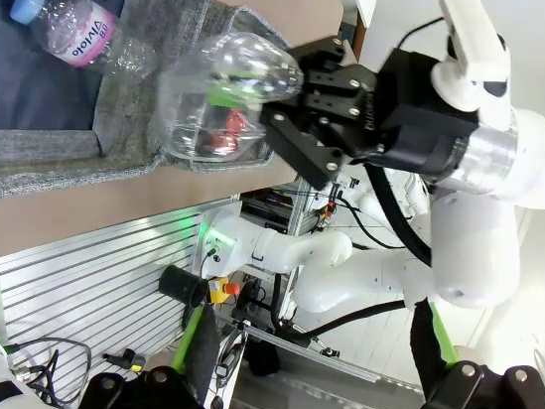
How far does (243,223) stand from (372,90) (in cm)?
80.2

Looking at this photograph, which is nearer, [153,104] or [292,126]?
[292,126]

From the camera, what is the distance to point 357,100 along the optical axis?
247 mm

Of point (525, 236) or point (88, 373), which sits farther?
point (525, 236)

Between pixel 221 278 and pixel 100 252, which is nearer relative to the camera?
pixel 100 252

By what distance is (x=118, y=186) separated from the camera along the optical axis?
0.432m

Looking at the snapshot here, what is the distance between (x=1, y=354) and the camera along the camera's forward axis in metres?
0.332

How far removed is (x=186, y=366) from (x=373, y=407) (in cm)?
396.6

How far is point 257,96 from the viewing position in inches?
8.77

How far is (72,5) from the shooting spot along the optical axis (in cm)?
23.5

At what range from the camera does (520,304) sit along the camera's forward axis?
2.527m

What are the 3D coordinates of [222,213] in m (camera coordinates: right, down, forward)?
(-0.145, 0.027, 1.044)

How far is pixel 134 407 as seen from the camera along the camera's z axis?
9.0 centimetres

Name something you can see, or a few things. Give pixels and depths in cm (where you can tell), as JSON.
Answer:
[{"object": "grey basket", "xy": [132, 125], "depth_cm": 37.5}, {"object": "bottle", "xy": [72, 36], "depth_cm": 24.1}, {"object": "clear cup", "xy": [221, 106]}]

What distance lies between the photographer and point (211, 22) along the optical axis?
0.389 m

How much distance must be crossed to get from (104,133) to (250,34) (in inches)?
8.95

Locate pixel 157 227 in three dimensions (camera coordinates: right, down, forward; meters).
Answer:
(-0.262, 0.051, 0.791)

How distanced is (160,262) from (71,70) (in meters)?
0.614
